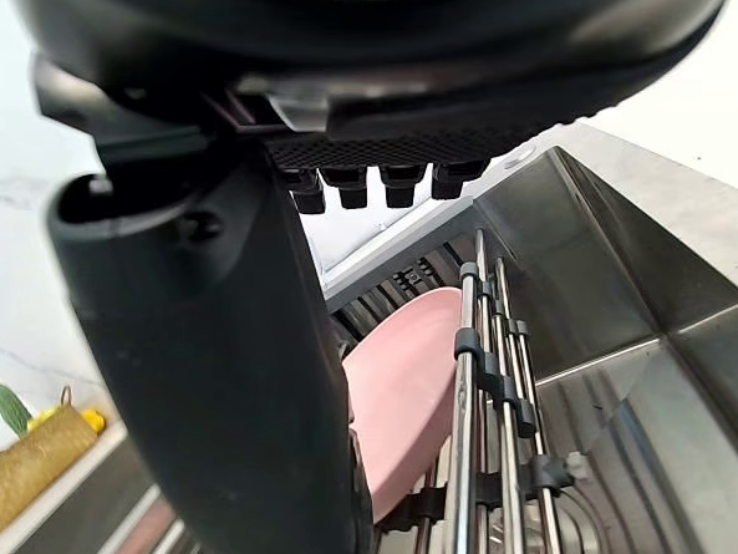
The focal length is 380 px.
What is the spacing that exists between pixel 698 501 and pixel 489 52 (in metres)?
0.312

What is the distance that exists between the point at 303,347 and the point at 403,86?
0.045 meters

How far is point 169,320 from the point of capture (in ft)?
0.165

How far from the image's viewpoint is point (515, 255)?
34.0cm

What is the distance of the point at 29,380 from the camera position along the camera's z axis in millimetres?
886

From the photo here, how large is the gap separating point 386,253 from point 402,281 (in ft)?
0.115

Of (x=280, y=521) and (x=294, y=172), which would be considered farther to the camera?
(x=294, y=172)

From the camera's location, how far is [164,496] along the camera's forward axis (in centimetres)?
6.3

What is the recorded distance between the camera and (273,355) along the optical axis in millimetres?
61

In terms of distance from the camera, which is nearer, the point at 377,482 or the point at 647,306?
the point at 377,482

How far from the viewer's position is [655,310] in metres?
0.310

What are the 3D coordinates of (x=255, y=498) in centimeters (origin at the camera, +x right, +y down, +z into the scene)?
(-2.0, 3.9, 6.6)

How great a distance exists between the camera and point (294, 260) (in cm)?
6.4

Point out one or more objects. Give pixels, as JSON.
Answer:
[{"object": "plate", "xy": [401, 395]}]

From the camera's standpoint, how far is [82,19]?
4.4cm

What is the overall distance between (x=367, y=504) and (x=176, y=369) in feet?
0.235

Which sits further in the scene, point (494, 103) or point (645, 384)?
point (645, 384)

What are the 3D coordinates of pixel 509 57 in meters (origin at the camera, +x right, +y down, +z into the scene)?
(0.020, -0.031, 0.052)
